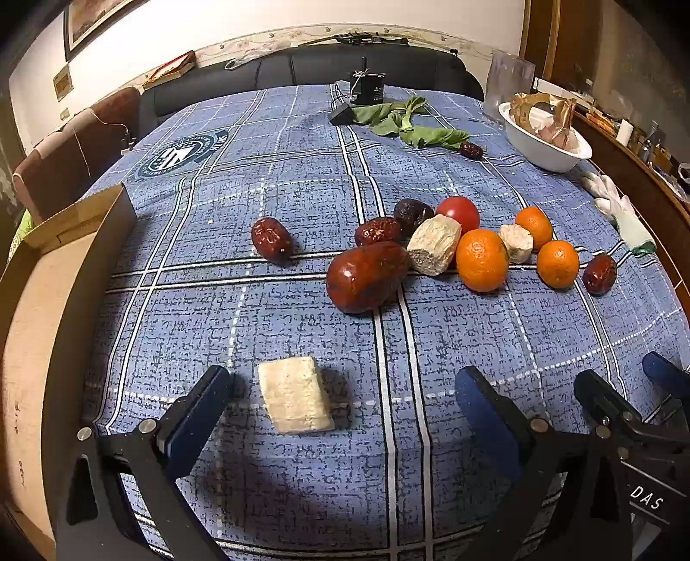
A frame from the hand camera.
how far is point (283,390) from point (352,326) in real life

5.3cm

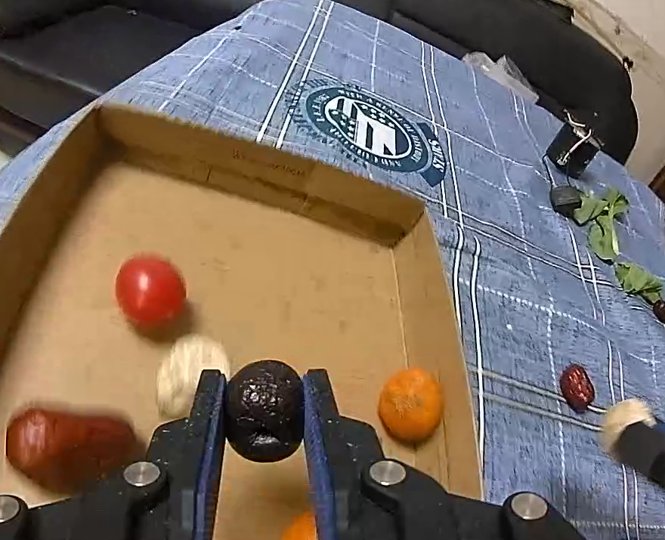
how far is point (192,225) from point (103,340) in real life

8.4cm

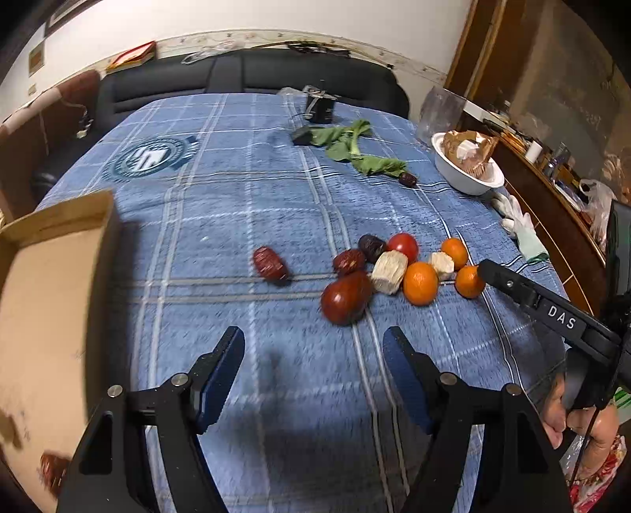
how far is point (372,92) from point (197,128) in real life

108.2cm

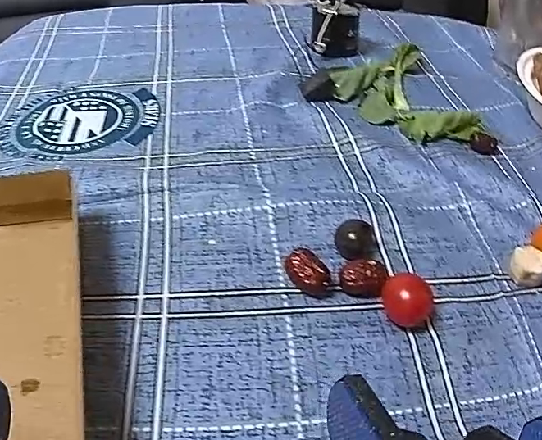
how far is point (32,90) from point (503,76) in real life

55.7cm

